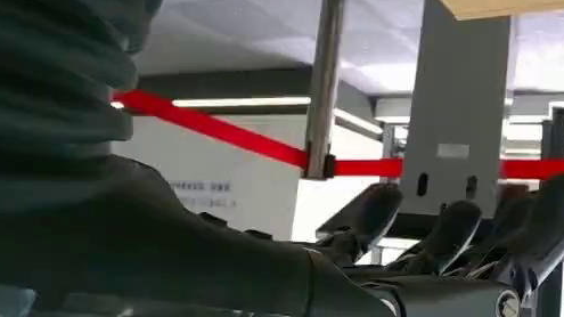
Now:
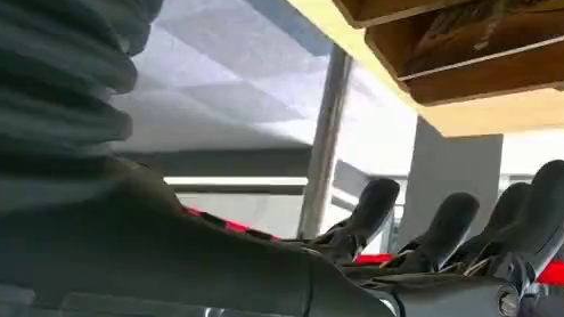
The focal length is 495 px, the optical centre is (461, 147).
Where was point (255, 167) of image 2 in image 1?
[255, 87]
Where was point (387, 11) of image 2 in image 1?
out of view
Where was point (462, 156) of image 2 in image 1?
[468, 57]
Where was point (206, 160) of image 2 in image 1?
[205, 82]
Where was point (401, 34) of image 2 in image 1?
out of view
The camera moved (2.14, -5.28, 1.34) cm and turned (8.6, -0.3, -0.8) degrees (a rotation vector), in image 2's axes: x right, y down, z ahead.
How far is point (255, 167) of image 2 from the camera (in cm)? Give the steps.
Match in image 1: (255, 87)
Lens distortion: small
Corrected for the turn = (255, 87) rotated by (-8.6, 0.3, 0.8) degrees = (260, 159)
Disparity in y = 159 − 167 = -8 px, too small to triangulate
Estimated depth ≈ 319.2 cm
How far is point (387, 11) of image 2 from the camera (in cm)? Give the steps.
Match in image 1: out of view, so can't triangulate
Estimated depth ≈ 16.6 cm
